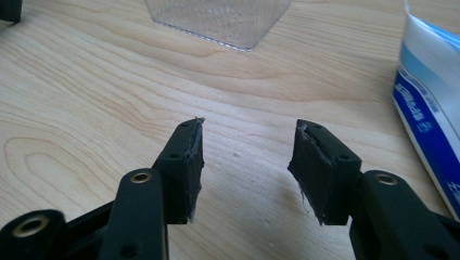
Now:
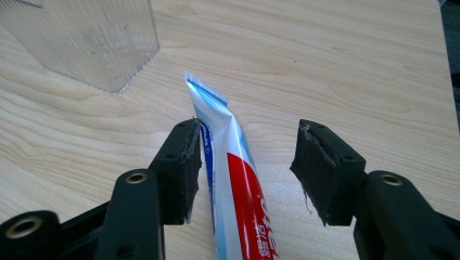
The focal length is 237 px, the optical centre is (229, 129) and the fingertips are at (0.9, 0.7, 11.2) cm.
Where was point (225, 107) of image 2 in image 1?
out of view
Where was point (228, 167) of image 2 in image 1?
out of view
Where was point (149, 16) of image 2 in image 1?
out of view
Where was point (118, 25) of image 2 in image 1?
out of view
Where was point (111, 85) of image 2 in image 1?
[238, 41]
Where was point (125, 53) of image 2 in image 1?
out of view
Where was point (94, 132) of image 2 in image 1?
[228, 95]
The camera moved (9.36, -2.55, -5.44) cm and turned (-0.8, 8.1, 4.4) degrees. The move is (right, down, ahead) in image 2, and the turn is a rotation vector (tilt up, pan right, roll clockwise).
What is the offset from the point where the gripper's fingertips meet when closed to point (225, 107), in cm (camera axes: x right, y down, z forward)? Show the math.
Same point in image 1: out of view, so can't triangulate
Estimated depth ≈ 16.3 cm
Right of the camera = (x − centre x) × depth ÷ focal length = (225 − 229) × 16.3 ÷ 237 = -0.3 cm
Down from the camera = (y − centre y) × depth ÷ focal length = (107 − 129) × 16.3 ÷ 237 = -1.5 cm
From the fingertips = (right, down, depth) − fingertips = (-0.3, -1.5, 16.3) − (0.9, 0.7, 11.2) = (-1.2, -2.2, 5.1) cm
If I closed now, would that point be between the fingertips? no
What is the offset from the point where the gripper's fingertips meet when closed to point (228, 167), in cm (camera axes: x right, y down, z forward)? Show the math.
Same point in image 1: out of view, so can't triangulate
Estimated depth ≈ 14.5 cm
Right of the camera = (x − centre x) × depth ÷ focal length = (228 − 229) × 14.5 ÷ 237 = -0.1 cm
Down from the camera = (y − centre y) × depth ÷ focal length = (167 − 129) × 14.5 ÷ 237 = 2.3 cm
From the fingertips = (right, down, depth) − fingertips = (-0.1, 2.3, 14.5) − (0.9, 0.7, 11.2) = (-1.0, 1.6, 3.3) cm
If I closed now, would that point be between the fingertips? no
